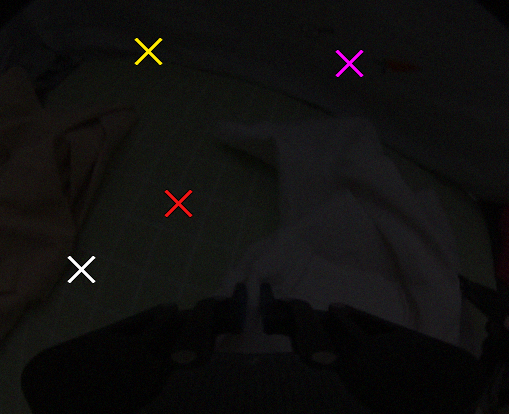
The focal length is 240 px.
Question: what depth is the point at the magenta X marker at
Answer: 257 mm

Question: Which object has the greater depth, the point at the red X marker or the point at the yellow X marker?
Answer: the point at the yellow X marker

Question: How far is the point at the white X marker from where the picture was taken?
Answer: 189 mm

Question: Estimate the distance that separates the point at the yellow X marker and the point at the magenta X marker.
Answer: 378 mm

